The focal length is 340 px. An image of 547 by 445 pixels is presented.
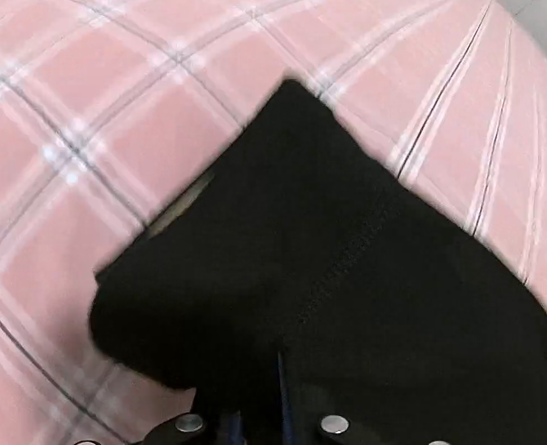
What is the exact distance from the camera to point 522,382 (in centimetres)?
18.6

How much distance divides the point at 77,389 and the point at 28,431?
1.31 inches

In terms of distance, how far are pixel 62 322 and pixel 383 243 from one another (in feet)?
0.543

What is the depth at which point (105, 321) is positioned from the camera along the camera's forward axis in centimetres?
12.3

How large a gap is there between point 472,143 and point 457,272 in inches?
6.08

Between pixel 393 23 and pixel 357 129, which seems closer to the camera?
pixel 357 129

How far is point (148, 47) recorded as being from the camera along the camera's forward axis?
0.188 m

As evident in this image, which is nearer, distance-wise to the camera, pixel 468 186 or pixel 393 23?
pixel 468 186

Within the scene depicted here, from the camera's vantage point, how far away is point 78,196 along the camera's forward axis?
0.473 ft

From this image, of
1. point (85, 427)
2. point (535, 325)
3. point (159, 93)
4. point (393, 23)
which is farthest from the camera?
point (393, 23)

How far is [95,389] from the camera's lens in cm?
11.7

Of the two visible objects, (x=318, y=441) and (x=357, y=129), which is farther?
(x=357, y=129)

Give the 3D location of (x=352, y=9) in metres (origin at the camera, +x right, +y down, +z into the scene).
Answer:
(0.081, -0.223, 0.301)

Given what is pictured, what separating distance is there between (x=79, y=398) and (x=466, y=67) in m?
0.494

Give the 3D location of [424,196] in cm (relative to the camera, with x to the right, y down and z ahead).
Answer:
(10.7, -2.1, 22.7)

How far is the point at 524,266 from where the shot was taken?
0.252m

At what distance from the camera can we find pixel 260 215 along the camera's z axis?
0.158 meters

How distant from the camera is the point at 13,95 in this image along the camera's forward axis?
14.5 cm

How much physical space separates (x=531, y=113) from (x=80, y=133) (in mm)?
584

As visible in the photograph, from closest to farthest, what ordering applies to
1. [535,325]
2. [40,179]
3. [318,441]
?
[318,441] → [40,179] → [535,325]

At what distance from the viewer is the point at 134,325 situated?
11.9 cm

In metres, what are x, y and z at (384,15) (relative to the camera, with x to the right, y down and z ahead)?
(0.124, -0.237, 0.324)

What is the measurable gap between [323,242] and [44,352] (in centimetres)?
13.9
